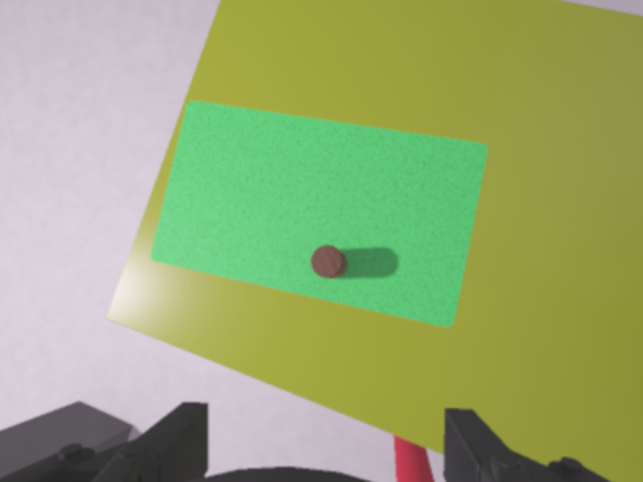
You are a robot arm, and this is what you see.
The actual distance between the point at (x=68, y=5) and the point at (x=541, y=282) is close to 239.0 centimetres.
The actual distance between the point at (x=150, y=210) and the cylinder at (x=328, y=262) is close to 27.9 centimetres.
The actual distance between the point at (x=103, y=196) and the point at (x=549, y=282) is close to 180.0 centimetres.
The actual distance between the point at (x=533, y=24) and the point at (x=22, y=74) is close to 227.9 centimetres.
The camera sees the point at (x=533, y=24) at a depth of 42.6 centimetres.
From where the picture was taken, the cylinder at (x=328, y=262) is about 38.3 centimetres away.
